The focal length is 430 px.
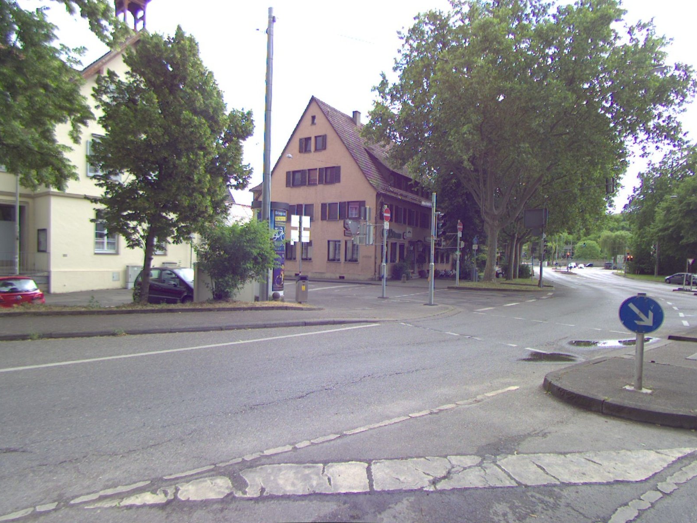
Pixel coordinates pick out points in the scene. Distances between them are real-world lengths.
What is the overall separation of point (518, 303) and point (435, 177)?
51.4ft

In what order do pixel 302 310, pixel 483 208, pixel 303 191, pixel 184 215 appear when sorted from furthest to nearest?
pixel 303 191
pixel 483 208
pixel 302 310
pixel 184 215

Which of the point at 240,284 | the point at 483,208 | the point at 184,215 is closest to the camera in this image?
the point at 184,215

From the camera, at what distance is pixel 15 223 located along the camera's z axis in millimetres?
21203

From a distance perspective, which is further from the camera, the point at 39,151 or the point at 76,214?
the point at 76,214

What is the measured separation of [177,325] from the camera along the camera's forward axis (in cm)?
847

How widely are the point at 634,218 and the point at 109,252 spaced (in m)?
81.5

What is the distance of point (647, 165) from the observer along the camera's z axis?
3041 inches

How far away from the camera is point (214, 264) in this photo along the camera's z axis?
12063 millimetres

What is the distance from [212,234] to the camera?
39.6ft

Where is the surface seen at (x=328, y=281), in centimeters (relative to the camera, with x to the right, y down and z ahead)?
(-130, 125, 2786)

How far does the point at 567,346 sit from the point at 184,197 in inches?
334

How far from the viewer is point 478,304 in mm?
16156

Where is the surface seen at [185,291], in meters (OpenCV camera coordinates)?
(-5.88, 1.04, 15.18)

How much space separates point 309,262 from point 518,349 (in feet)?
92.6

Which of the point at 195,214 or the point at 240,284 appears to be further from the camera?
the point at 240,284

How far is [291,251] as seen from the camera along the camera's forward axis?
36693mm

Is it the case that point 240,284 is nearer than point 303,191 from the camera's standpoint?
Yes

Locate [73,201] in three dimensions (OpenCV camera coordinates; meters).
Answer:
(-13.46, -2.84, 20.44)

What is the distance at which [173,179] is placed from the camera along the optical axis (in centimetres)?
980

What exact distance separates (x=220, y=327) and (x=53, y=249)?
1592 centimetres

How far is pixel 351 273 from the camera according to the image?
3343 centimetres

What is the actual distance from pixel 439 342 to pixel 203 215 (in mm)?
6904
